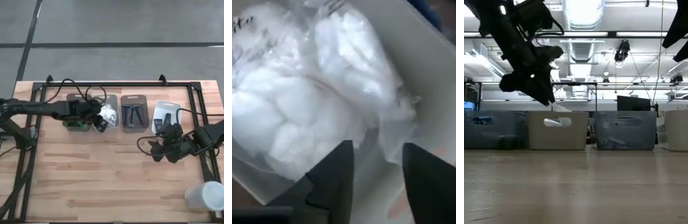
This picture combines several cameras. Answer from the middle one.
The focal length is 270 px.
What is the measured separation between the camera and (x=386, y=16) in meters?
0.174

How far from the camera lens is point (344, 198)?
7.9 cm

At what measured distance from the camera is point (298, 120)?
0.523 feet

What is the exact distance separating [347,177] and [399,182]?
14.1 centimetres

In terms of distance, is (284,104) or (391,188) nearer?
(284,104)

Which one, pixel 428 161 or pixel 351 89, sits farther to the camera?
pixel 351 89

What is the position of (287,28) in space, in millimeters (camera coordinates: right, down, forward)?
(-36, -53, 171)

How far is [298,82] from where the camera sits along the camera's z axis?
162 millimetres

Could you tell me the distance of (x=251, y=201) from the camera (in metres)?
0.192

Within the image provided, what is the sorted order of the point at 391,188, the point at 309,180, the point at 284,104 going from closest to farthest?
1. the point at 309,180
2. the point at 284,104
3. the point at 391,188

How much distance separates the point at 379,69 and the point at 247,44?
0.273ft

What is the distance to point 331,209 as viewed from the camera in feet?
0.201

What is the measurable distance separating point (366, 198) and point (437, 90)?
97 millimetres

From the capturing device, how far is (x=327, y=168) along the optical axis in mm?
81

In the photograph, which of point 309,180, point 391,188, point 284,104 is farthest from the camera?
point 391,188

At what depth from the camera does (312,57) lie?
0.171m

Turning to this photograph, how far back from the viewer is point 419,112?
0.205 meters

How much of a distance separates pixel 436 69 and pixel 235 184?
0.158 m

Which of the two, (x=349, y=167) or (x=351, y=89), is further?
(x=351, y=89)

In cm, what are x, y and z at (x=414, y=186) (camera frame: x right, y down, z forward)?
(2.4, 2.5, 9.1)

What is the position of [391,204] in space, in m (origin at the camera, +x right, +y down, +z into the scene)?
(0.037, 0.071, 0.208)

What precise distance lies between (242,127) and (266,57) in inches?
1.77

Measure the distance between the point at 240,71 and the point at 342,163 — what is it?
0.349ft
